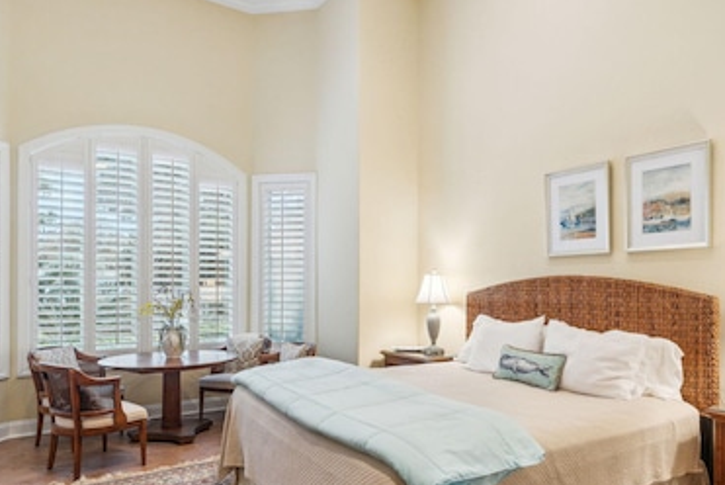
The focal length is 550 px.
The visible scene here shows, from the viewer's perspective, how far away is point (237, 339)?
523 cm

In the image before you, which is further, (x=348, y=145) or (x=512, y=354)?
(x=348, y=145)

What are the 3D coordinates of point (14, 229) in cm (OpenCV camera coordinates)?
(-294, -8, 485)

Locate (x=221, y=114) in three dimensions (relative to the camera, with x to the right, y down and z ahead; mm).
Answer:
(-1445, -1306, 5931)

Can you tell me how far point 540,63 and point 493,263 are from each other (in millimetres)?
1612

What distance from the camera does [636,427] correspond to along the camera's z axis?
8.30 ft

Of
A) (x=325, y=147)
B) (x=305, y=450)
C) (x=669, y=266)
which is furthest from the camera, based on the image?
(x=325, y=147)

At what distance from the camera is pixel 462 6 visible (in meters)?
5.15

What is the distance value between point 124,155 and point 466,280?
134 inches

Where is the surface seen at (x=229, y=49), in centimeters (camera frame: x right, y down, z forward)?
(-138, -199, 604)

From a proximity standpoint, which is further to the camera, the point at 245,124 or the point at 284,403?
the point at 245,124

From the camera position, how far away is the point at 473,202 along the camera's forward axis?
16.0 ft

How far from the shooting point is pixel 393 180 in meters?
5.41

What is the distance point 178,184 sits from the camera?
560 cm

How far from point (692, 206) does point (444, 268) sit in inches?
92.6

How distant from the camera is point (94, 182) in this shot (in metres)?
5.22

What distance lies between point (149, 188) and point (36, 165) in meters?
0.92

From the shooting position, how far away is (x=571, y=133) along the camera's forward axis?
13.1ft

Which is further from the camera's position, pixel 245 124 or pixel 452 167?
pixel 245 124

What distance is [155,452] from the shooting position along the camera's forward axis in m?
4.25

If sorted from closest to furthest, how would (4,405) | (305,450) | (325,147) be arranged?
(305,450) < (4,405) < (325,147)

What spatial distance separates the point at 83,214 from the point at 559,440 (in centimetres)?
457

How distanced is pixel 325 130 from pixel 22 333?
3.32 metres
